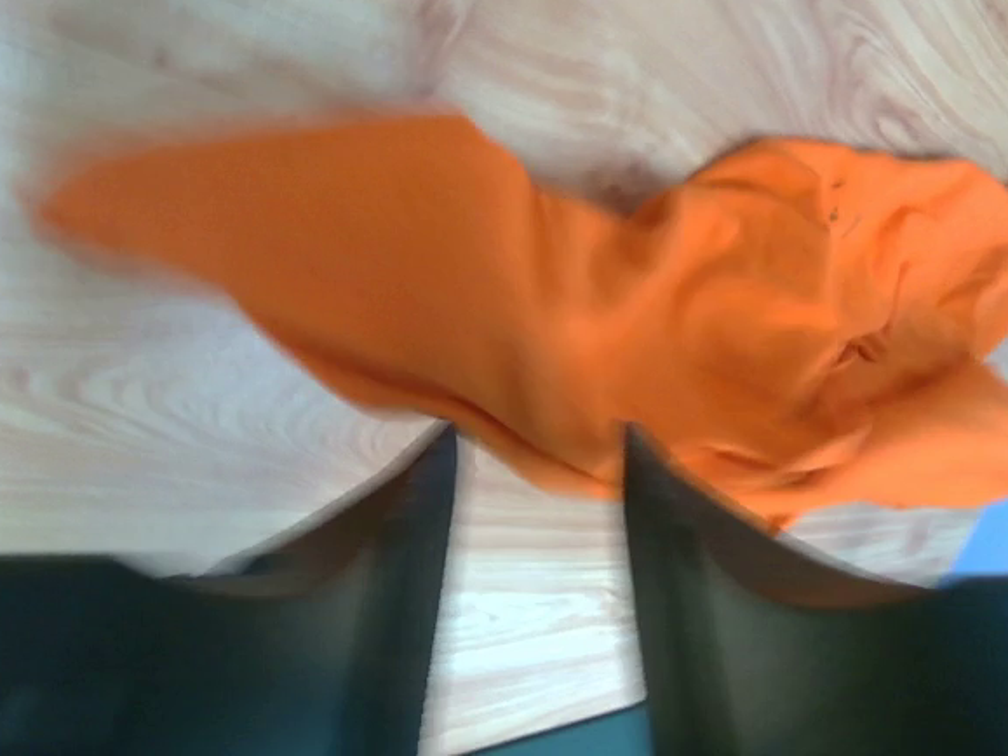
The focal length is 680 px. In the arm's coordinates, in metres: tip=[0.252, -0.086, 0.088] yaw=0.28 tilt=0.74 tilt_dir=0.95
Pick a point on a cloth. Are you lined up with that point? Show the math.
Cloth: at (671, 305)
Where the gripper would land if lowered straight down: (412, 338)
Gap right in the image ≈ 0.110 m
Gap up in the image ≈ -0.016 m (measured parallel to the ground, though from here the point appears above the landing spot)
Image right, in the arm's axes = (cos(yaw), sin(yaw)) = (cos(0.28), sin(0.28)) = (0.961, 0.276)
Image up, in the arm's axes = (-sin(yaw), cos(yaw)) = (-0.276, 0.961)
Move = gap right * image right + gap up * image up = 0.110 * (0.961, 0.276) + (-0.016) * (-0.276, 0.961) = (0.110, 0.015) m
Goal = tip + move = (0.252, -0.086) + (0.110, 0.015) = (0.362, -0.071) m
Length of the move = sqrt(0.110^2 + 0.015^2) = 0.111 m
Lined up (within 0.02 m)? 0.111 >= 0.02, so no
